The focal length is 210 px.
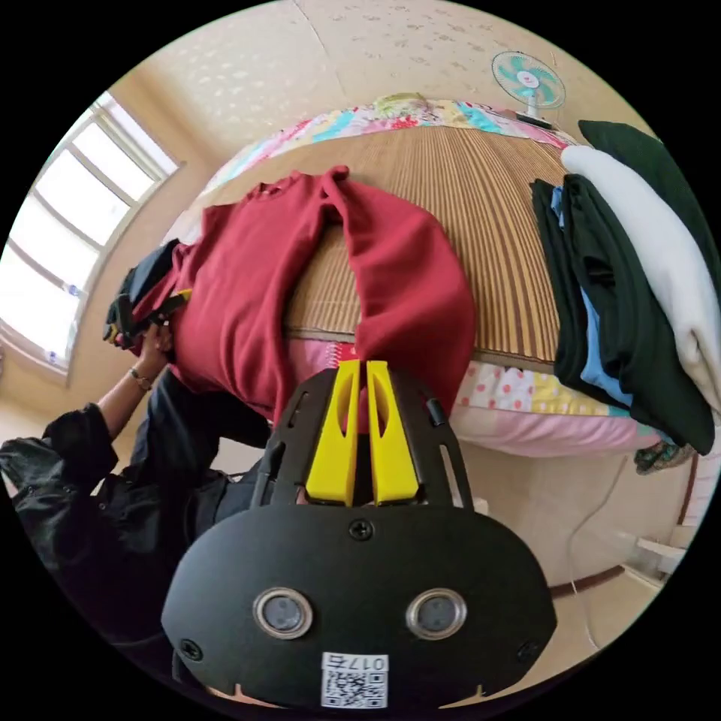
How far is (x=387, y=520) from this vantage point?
0.150 ft

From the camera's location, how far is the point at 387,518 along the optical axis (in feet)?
0.152

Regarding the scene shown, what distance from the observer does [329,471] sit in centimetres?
6.5

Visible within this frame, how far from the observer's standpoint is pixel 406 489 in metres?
0.060

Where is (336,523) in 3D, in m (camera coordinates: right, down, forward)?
(-0.006, 0.040, 0.045)

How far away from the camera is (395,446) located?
0.242 feet

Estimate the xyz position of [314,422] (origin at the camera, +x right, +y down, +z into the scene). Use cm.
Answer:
(-1.8, 2.2, 8.1)

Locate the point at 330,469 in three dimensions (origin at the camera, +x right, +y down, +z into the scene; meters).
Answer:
(-0.009, 0.034, 0.066)

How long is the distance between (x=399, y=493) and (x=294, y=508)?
0.033 metres

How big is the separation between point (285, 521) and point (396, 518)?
3.0 cm

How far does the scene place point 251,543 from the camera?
0.038 m

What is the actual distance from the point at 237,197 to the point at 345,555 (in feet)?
2.983

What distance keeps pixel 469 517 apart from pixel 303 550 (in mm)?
45

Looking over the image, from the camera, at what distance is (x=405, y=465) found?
0.067 metres

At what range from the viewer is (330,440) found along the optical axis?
75mm

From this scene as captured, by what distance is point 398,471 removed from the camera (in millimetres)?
65
